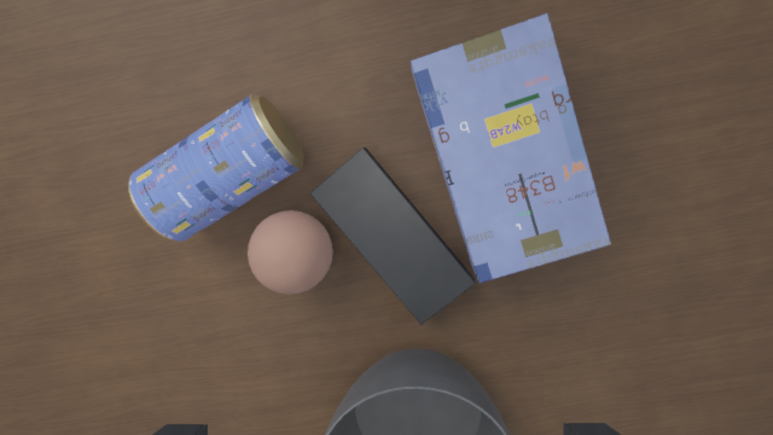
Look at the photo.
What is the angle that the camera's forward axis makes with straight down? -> 9 deg
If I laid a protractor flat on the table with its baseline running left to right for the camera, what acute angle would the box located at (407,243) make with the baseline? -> 50 deg
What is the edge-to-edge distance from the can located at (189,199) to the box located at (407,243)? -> 20 millimetres
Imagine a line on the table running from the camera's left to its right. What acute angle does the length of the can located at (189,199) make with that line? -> 31 deg
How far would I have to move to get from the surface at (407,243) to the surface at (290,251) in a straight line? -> 96 millimetres
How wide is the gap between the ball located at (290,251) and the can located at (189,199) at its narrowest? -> 19 millimetres
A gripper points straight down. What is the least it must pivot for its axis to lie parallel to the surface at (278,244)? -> 68 deg
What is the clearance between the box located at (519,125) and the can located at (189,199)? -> 102 millimetres
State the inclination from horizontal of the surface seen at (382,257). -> 0 deg
